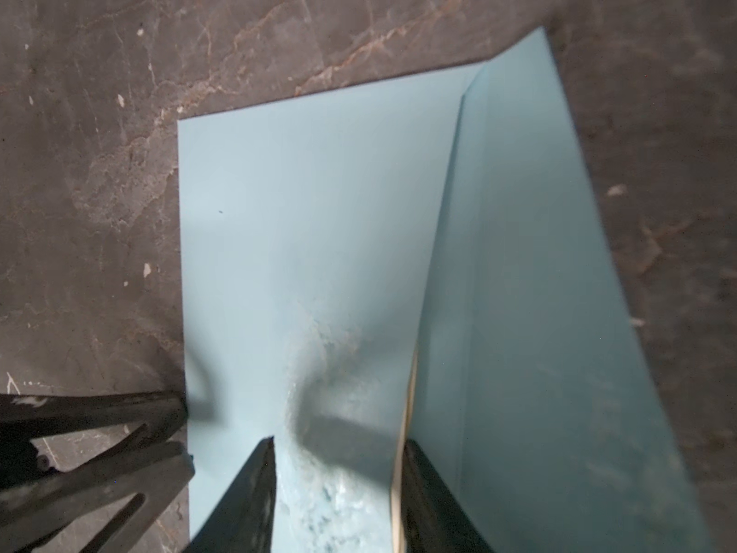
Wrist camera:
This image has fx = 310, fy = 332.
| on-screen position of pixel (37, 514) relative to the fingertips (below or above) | below |
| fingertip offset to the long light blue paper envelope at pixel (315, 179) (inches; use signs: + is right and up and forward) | [+0, +3, +2] |
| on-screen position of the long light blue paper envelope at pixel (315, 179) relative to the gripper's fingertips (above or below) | above |
